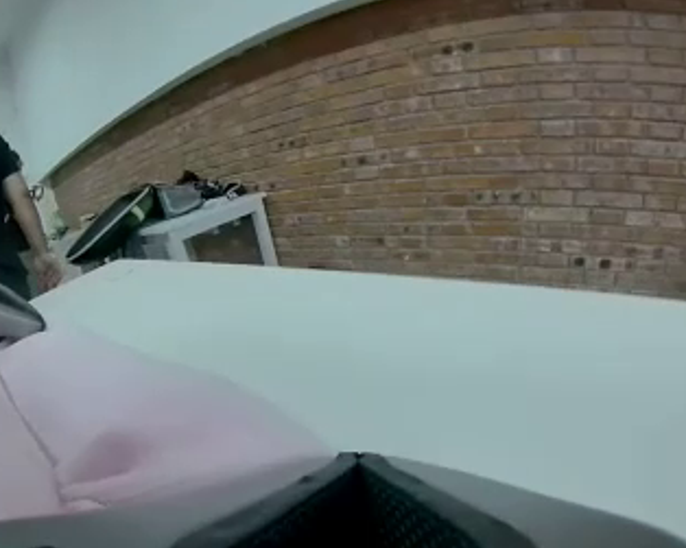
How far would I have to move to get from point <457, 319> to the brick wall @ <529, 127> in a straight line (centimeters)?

About 104.6 centimeters.

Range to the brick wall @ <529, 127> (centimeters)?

About 96.9 centimeters.

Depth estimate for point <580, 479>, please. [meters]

About 0.108 meters.

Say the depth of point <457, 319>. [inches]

About 9.6 inches.

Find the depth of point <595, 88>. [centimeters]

About 81.4 centimeters.

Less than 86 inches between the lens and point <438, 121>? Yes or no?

Yes.

